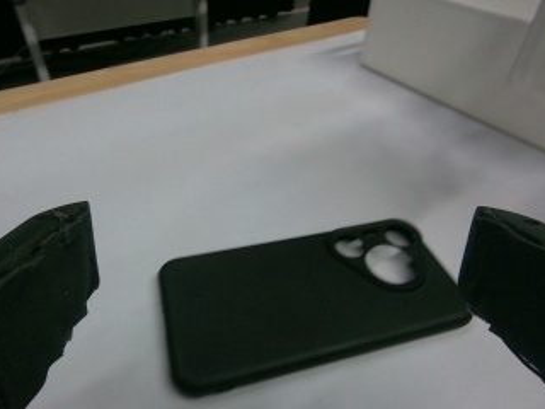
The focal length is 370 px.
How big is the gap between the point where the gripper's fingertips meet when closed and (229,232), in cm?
13.3

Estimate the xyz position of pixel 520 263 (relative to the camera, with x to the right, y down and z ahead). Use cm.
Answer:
(5.0, 1.2, 7.8)

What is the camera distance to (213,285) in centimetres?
20.0

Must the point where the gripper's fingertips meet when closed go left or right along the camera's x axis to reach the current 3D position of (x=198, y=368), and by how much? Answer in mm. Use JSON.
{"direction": "left", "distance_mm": 35}

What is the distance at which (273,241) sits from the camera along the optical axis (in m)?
0.242

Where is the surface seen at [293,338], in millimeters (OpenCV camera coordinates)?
(10, 66, 183)

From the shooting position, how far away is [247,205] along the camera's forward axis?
26.4cm

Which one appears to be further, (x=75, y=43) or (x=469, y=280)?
(x=75, y=43)

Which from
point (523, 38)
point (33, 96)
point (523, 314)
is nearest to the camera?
point (523, 314)

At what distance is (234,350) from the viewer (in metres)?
0.175

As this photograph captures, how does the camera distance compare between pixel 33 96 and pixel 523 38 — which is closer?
pixel 523 38

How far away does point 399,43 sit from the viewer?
1.349 feet

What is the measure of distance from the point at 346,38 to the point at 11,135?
17.55 inches

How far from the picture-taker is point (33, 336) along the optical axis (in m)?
0.063

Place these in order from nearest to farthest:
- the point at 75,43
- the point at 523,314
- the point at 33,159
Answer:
the point at 523,314 < the point at 33,159 < the point at 75,43

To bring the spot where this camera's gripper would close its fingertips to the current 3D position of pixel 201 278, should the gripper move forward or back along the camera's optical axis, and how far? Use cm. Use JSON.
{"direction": "forward", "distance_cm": 8.9}

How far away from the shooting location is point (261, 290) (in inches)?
7.92

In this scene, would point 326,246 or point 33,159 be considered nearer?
point 326,246

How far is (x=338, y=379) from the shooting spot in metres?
0.181

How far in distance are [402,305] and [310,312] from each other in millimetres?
51

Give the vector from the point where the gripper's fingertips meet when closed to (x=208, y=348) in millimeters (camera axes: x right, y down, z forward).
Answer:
(-31, 61, 61)

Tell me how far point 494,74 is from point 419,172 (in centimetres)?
13.1

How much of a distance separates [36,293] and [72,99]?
13.80 inches

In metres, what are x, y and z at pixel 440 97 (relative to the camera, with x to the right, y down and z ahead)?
(0.175, -0.112, 0.402)

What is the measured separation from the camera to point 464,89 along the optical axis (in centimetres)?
37.9

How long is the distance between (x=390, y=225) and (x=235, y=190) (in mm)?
110

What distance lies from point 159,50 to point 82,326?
6.854ft
